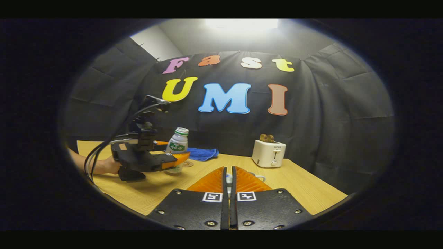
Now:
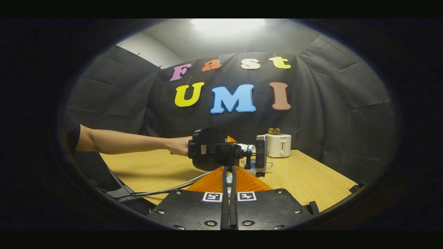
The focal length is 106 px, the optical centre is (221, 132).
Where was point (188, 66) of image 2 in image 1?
[185, 60]
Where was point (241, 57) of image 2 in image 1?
[242, 55]
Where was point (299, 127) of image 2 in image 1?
[293, 135]
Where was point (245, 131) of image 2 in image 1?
[234, 135]
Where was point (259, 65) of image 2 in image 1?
[260, 65]
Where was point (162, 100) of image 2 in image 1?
[150, 93]
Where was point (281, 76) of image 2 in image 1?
[282, 78]
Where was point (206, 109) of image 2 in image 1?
[194, 106]
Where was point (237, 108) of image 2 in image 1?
[228, 109]
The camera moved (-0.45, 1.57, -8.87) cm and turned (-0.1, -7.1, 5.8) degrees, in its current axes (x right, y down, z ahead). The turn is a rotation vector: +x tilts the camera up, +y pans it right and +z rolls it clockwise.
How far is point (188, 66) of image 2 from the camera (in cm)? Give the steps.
In image 1: (185, 60)
Lens distortion: too large to triangulate
Depth by eye ≈ 88.8 cm
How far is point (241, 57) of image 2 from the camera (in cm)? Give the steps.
In image 1: (242, 55)
Lens distortion: too large to triangulate
Depth by eye ≈ 76.0 cm
